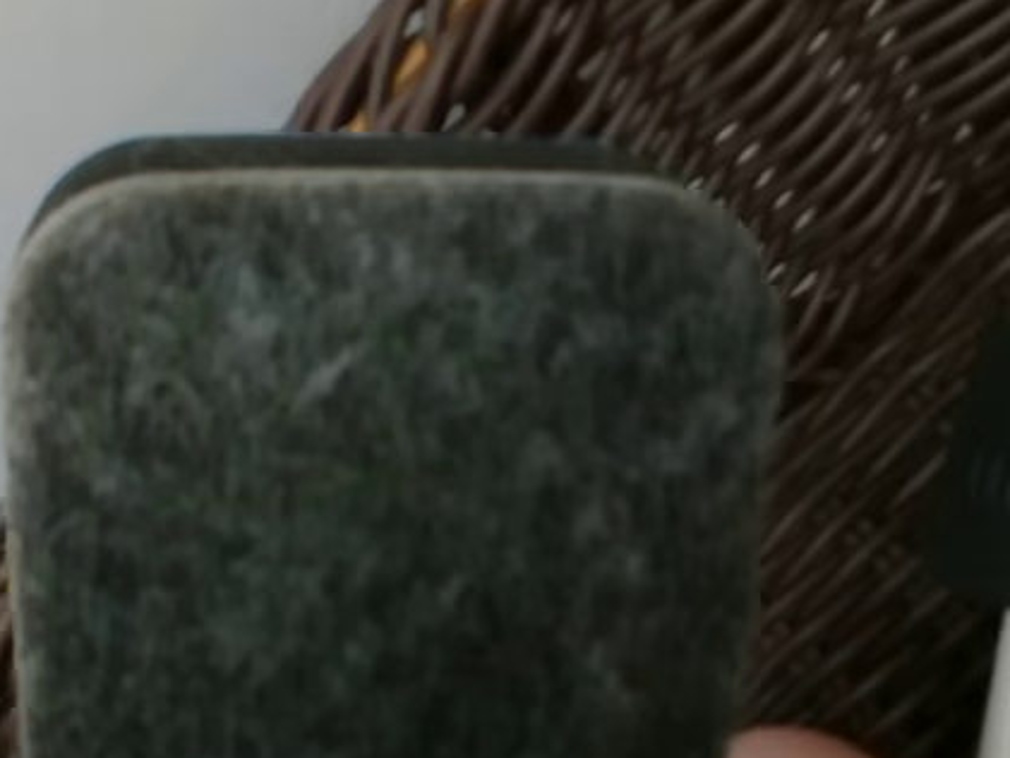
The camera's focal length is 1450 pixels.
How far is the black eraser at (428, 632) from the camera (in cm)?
10.3
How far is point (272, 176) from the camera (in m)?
0.093
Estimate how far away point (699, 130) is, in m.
0.194
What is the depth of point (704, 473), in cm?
9.9
